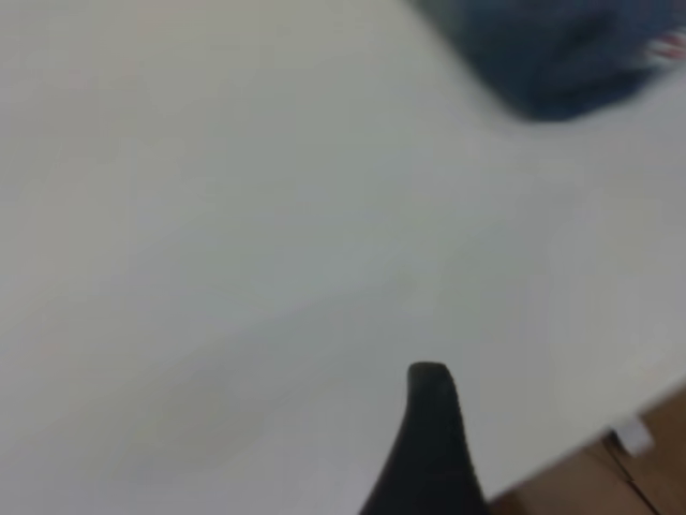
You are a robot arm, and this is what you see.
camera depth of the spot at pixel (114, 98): 54 cm
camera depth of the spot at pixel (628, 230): 51 cm
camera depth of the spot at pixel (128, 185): 50 cm
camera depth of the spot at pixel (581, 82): 54 cm
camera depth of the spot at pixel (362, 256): 48 cm
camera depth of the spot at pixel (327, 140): 53 cm
